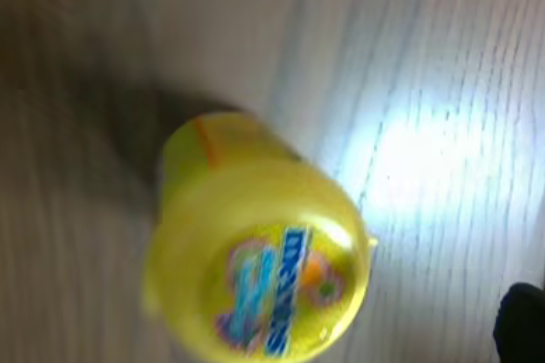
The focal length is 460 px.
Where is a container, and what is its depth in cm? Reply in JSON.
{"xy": [257, 275], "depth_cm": 10.3}
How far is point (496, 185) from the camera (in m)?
0.222
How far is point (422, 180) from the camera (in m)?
0.214
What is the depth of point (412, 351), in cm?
24.2
